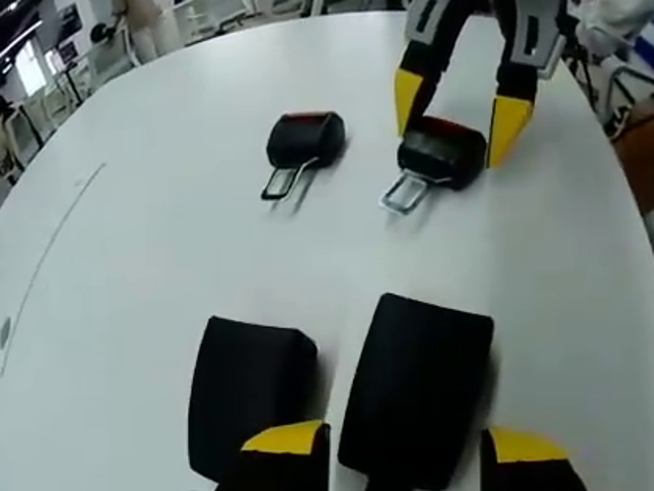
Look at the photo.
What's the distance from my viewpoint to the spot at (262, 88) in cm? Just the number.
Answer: 35.4
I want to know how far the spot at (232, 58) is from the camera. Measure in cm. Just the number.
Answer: 45.5
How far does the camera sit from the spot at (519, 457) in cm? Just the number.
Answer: 6.7
